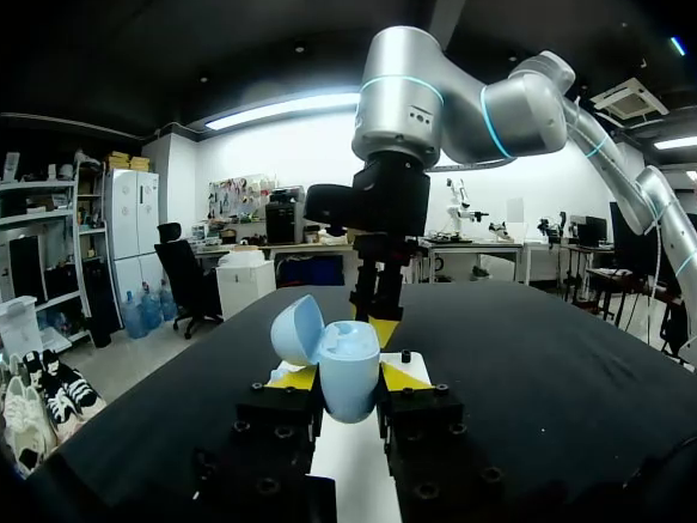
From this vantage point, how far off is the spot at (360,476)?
about 114 mm
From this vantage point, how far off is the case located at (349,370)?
about 94 mm
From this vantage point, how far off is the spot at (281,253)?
about 2848 mm
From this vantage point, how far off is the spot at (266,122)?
about 3091 mm
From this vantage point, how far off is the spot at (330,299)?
about 544 mm
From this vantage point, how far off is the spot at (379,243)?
about 227 mm
